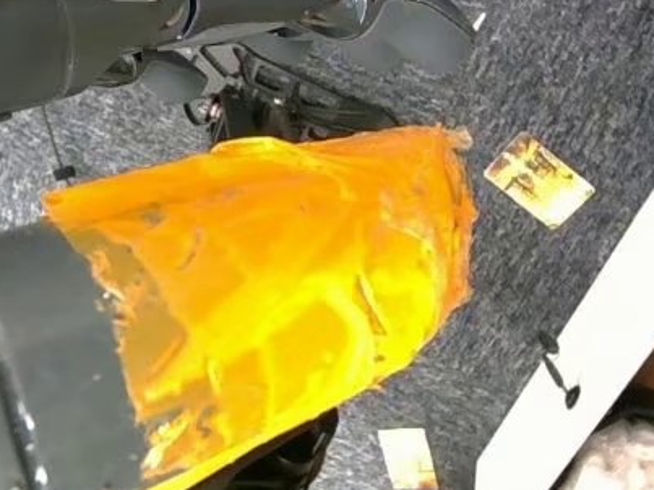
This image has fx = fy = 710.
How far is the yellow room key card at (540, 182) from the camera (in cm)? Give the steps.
Actual size: about 8.6 cm
Edges: (502, 152), (574, 210)
Size in the image = sqrt((574 - 502)^2 + (210 - 152)^2) = 92 px
Distance from the camera = focal length * actual size / size in the image = 710 * 8.6 / 92 = 66.4 cm
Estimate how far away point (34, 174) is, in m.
0.873
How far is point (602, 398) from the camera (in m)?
0.556
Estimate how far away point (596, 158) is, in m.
0.624
